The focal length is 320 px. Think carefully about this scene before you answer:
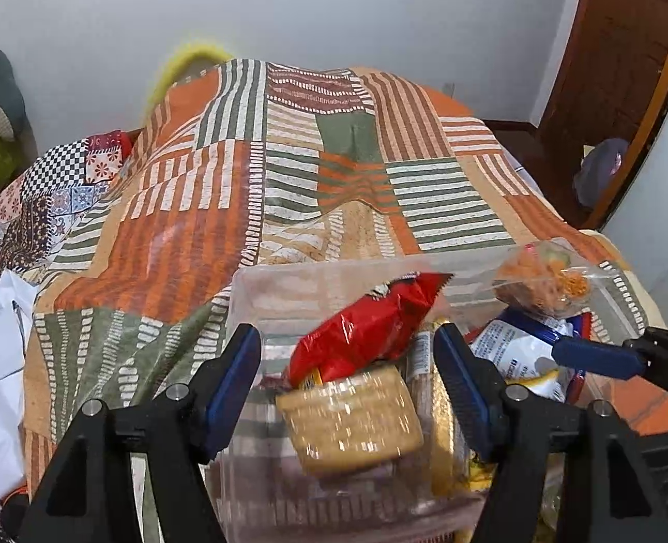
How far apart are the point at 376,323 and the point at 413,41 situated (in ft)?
5.22

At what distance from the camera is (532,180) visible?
20.30 inches

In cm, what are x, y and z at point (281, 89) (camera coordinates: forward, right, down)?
(46.6, -9.3, -30.3)

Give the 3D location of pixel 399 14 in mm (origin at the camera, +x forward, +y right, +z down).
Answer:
(1074, 286, -1165)

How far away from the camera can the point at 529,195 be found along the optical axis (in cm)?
41.1

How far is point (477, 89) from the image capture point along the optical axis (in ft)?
5.01

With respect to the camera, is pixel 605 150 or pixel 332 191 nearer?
pixel 332 191

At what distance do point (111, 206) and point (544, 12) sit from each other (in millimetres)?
2271

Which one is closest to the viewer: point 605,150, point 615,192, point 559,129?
point 615,192

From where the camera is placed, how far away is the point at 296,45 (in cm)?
110.3

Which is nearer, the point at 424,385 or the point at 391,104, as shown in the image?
the point at 424,385

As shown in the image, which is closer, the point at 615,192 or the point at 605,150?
the point at 615,192

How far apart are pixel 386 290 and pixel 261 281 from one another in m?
0.07

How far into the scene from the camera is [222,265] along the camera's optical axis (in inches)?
10.97

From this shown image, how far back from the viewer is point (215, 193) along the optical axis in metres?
0.35

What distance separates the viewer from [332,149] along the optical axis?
1.447 ft

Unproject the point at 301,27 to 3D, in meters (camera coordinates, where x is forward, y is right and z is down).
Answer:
(1.038, -0.152, -1.011)

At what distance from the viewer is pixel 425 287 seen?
6.55 inches

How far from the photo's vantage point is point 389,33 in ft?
3.78

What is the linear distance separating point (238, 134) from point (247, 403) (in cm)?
34.0

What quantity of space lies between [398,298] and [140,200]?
1.155 feet

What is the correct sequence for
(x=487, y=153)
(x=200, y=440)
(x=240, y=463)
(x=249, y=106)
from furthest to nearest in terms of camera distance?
(x=487, y=153), (x=249, y=106), (x=240, y=463), (x=200, y=440)

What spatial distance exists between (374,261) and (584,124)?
2116 millimetres
